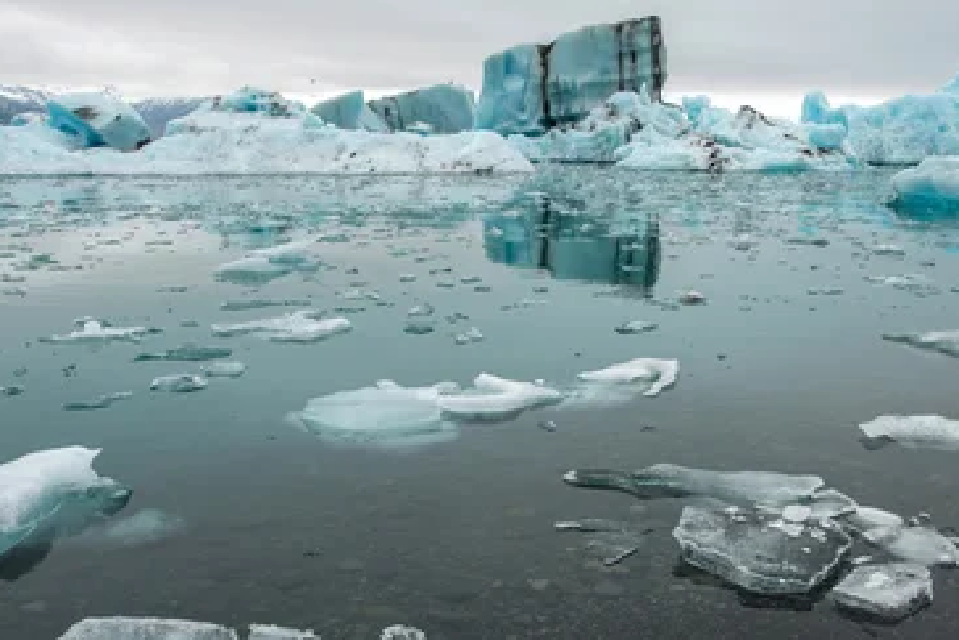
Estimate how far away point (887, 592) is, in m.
2.492
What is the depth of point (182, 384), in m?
4.562
